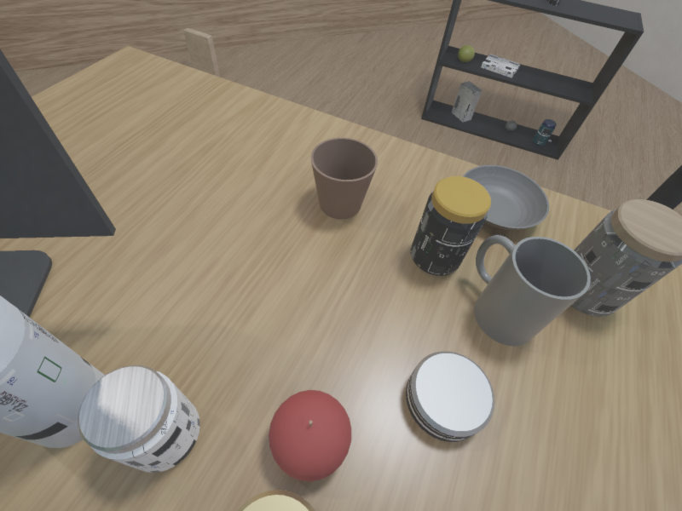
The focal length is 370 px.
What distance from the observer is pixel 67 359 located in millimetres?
314

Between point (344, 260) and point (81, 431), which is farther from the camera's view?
point (344, 260)

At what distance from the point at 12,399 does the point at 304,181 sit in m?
0.430

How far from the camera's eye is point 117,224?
51.7 centimetres

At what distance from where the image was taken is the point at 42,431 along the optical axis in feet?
1.027

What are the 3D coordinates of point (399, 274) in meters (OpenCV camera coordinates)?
(0.078, 0.026, 0.499)

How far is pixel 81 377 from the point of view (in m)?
0.330

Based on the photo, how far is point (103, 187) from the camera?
1.824 ft

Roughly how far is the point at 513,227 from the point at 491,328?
0.160m

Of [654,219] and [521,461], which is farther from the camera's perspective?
[654,219]

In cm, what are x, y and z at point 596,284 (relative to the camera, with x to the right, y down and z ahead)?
(29.9, 3.4, 43.9)

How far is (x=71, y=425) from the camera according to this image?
0.333 meters

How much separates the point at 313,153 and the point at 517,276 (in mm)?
293

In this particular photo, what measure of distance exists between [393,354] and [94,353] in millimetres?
331

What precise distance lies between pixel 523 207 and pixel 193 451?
0.546m

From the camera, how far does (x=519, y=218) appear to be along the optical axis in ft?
1.867

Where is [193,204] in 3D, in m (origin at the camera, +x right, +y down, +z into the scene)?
(-0.216, -0.074, 0.548)

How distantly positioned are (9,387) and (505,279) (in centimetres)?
43.0

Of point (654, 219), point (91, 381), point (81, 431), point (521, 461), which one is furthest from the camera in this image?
point (654, 219)

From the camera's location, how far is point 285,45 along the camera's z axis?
2.474m

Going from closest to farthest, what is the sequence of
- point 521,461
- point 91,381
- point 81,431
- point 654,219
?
point 81,431 < point 91,381 < point 521,461 < point 654,219

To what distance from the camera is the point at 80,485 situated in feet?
1.111

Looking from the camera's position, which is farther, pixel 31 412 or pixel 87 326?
pixel 87 326
